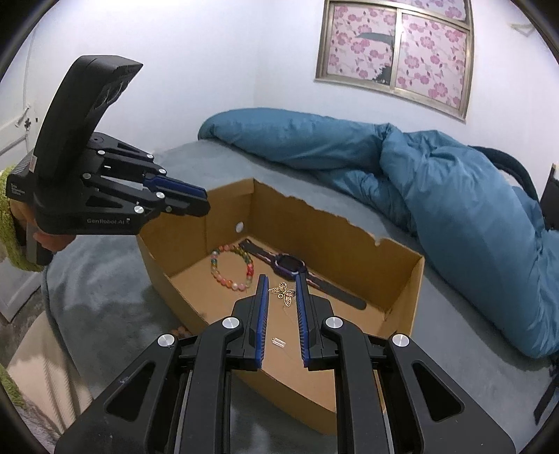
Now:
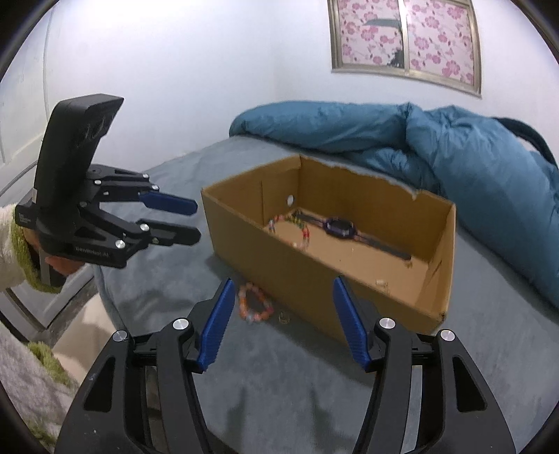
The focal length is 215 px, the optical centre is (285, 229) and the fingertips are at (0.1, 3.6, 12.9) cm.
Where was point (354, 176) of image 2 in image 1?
[311, 209]
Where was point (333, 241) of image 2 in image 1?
[279, 282]
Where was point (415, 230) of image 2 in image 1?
[375, 277]
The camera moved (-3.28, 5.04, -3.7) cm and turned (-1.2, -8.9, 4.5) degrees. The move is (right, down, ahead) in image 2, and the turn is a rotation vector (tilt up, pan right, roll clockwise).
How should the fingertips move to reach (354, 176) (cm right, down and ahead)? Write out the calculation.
Match in image 1: (311, 209)
Lens distortion: too large to triangulate
Estimated depth ~ 33.6 cm
Right of the camera ~ 11.5 cm
Down from the camera ~ -8.9 cm
Offset = (right, down, depth) - fingertips = (11.5, -8.9, 33.6) - (0.1, 3.6, 12.9) = (11.4, -12.5, 20.7) cm
Would closing now pinch that exact spot? no
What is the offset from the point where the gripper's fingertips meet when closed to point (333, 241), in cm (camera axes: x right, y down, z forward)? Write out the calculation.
Match in image 1: (279, 282)
Lens distortion: small
Without the rotation = (279, 282) rotated by (1.2, 8.9, -4.5) degrees = (317, 277)
Parallax in y = 277 - 241 = 36 px
Pixels from centre = 277 - 229 = 48 px
Depth = (focal length * move down - pixels from centre * move ahead) / parallax = (215 * 5.04 - 48 * (-3.7)) / 36 = (1083.6 - (-177.6)) / 36 = 1261.2 / 36 = 35.0 cm
Right of the camera ~ 7.9 cm
Down from the camera ~ 2.1 cm
Offset = (right, down, depth) - fingertips = (7.9, 2.1, 35.0) - (0.1, 3.6, 12.9) = (7.8, -1.5, 22.1) cm
Would closing now pinch that exact spot? no
